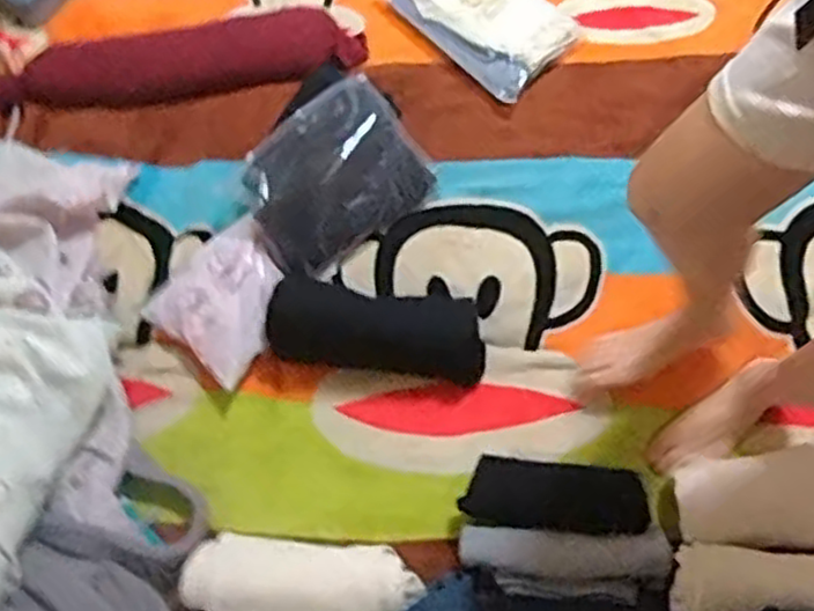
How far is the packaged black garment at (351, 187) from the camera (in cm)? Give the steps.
Endpoints: (258, 232), (406, 133)
True size ≈ 27.3 cm
Apparent size = √((406 - 258)² + (232 - 133)²) = 178 px
Focal length ≈ 810 px
Distance from the camera = focal length × true size / apparent size = 810 × 27.3 / 178 = 124.2 cm
